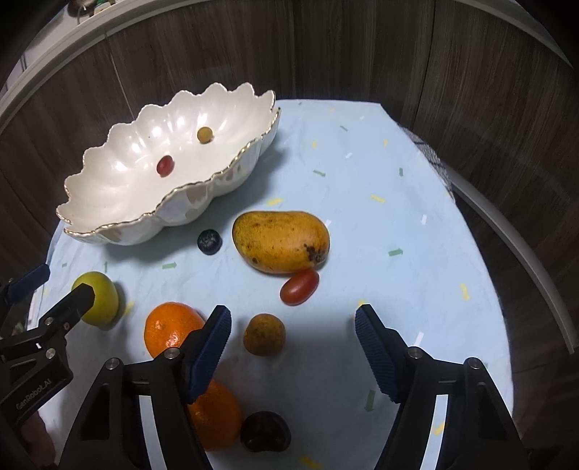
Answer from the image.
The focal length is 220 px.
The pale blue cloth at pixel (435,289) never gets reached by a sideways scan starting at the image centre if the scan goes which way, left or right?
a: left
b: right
a: left
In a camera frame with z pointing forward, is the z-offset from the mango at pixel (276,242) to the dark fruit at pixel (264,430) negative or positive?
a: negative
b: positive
a: negative
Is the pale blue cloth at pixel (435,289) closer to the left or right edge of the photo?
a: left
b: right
b: right
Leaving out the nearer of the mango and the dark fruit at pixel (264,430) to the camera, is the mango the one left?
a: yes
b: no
a: yes
